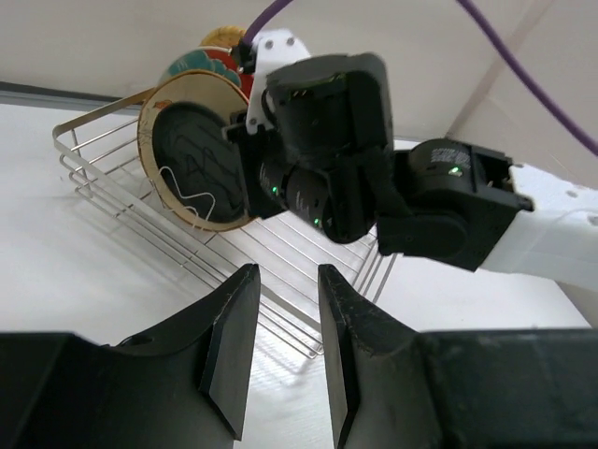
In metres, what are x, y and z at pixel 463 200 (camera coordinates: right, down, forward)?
(0.097, -0.017, 0.218)

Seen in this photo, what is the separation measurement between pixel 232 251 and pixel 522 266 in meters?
0.359

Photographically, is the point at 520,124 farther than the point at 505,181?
Yes

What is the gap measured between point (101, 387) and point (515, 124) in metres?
1.014

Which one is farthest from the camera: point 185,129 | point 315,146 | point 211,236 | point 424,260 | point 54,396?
point 424,260

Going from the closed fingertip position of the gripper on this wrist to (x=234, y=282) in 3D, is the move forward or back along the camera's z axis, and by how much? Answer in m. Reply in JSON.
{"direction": "back", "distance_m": 0.032}

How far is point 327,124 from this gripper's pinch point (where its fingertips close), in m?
0.101

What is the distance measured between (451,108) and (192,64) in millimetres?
745

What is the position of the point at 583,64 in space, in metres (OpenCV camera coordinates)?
(0.567, -0.333, 0.728)

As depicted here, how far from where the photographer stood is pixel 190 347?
0.215 feet

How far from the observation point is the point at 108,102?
606mm

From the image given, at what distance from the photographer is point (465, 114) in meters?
0.974

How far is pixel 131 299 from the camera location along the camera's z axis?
1.356 feet

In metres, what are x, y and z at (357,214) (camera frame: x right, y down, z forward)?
(0.037, -0.010, 0.247)

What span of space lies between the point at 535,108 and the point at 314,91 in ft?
2.733

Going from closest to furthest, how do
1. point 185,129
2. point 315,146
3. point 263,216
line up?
1. point 315,146
2. point 263,216
3. point 185,129

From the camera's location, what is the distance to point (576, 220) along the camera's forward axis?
21.9 cm

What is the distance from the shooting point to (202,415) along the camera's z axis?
70 millimetres

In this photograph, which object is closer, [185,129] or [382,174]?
[382,174]

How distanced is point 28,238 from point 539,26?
1028mm

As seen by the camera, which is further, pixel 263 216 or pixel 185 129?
pixel 185 129

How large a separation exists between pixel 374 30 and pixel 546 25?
407 mm

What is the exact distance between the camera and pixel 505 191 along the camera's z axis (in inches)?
8.89

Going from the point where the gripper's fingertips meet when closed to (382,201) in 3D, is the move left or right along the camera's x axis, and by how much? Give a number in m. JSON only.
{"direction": "right", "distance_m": 0.056}

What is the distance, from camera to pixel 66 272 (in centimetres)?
40.5

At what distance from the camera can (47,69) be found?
1.817ft

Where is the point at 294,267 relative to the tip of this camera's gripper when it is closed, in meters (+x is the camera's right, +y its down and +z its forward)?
(-0.004, 0.038, 0.375)
